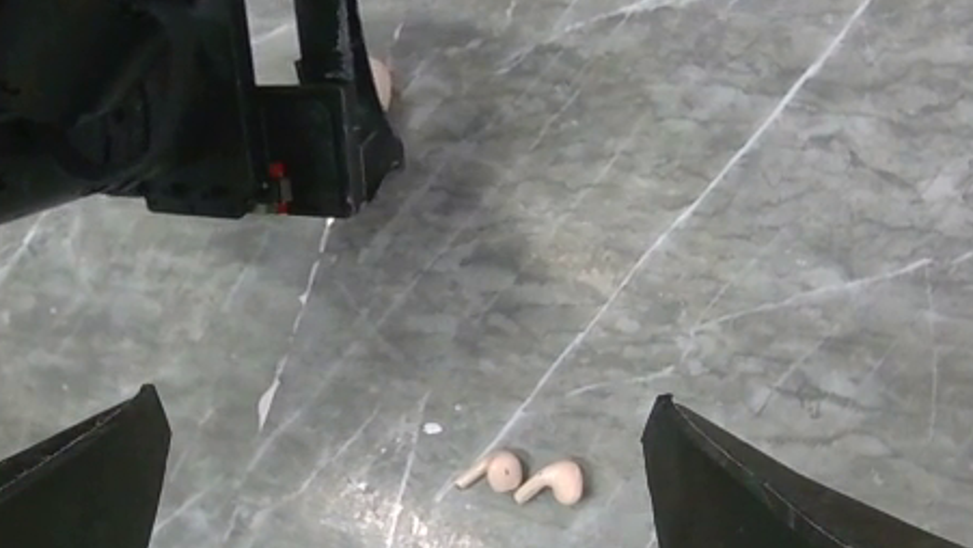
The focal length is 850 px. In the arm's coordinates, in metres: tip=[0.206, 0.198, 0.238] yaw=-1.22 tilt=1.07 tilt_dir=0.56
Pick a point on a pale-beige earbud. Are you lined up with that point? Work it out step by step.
Pale-beige earbud: at (562, 475)
Going straight down, the gripper lands at: (621, 437)
Error right in the picture ≈ -0.023 m
Error up in the picture ≈ -0.016 m
Picture right, in the arm's axes = (cos(yaw), sin(yaw)) = (cos(-1.22), sin(-1.22)) = (0.344, -0.939)
Picture up, in the arm's axes = (-sin(yaw), cos(yaw)) = (0.939, 0.344)
Move = error right × picture right + error up × picture up = -0.023 × (0.344, -0.939) + (-0.016) × (0.939, 0.344) = (-0.023, 0.016) m
New position = tip + move = (0.206, 0.198) + (-0.023, 0.016) = (0.183, 0.214) m
Length of the move = √((-0.023)² + 0.016²) = 0.028 m
Lined up (within 0.02 m)? 0.028 ≥ 0.02, so no
